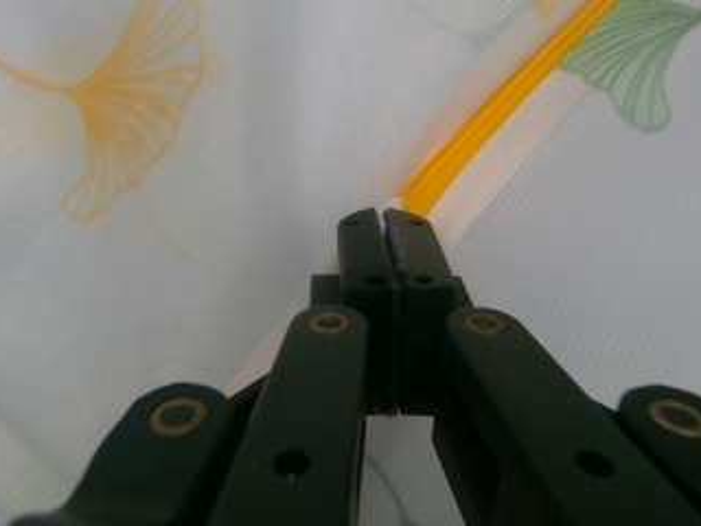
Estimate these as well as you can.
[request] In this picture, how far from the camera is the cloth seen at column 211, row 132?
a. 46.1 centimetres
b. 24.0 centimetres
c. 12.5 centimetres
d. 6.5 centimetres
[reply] c
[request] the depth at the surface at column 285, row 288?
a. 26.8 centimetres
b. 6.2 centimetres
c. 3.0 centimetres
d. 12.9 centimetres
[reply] d
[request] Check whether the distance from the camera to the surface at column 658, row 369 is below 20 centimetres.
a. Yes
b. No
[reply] a
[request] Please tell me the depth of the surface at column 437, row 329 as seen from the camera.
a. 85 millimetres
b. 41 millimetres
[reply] a
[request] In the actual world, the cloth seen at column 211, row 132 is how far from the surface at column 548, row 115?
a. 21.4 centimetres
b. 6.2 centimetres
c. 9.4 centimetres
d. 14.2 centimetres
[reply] c
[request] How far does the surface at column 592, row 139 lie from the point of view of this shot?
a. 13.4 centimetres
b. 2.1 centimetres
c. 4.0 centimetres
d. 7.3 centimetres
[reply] a
